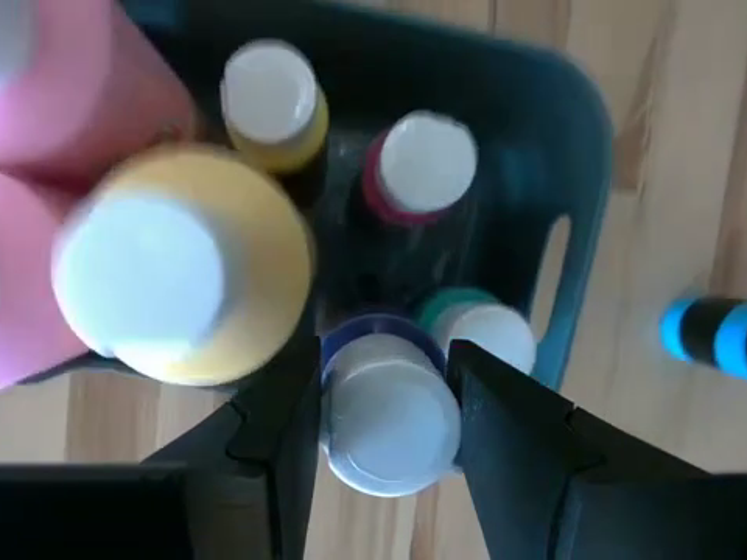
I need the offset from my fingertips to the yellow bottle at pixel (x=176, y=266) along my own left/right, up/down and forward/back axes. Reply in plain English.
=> 0.035 metres left, 0.031 metres up and 0.023 metres back, gripper frame.
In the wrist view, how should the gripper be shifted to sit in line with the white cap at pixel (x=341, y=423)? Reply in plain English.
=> Slide 0.010 metres left and 0.001 metres down.
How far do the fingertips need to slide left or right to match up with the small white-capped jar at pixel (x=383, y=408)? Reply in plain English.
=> My estimate is 0.002 metres left.
